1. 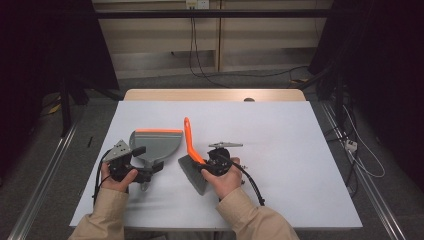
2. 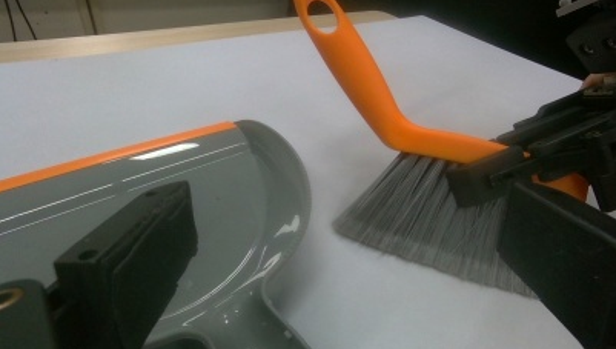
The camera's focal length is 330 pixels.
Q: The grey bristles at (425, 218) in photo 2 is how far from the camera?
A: 0.197 meters
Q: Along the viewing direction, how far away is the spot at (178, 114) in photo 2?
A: 0.266 meters
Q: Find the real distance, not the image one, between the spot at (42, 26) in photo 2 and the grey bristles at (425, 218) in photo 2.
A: 1.413 meters
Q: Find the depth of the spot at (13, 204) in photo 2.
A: 0.171 meters
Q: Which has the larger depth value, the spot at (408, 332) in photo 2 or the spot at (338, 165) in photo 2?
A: The spot at (338, 165) in photo 2
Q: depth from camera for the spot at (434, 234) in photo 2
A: 0.198 meters
